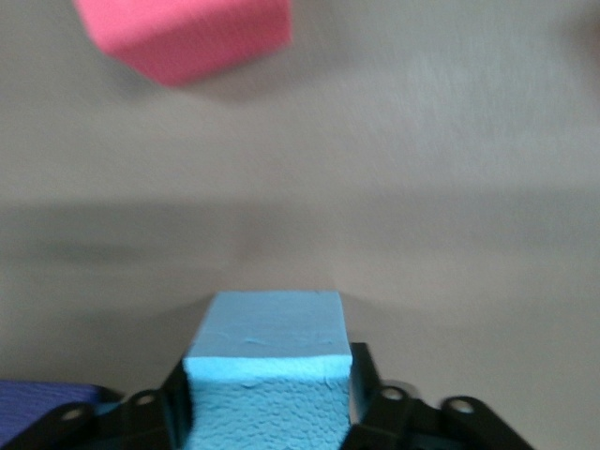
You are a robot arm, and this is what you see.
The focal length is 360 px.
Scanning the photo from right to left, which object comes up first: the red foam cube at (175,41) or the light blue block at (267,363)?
the light blue block
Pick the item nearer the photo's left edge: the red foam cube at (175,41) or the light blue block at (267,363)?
the red foam cube
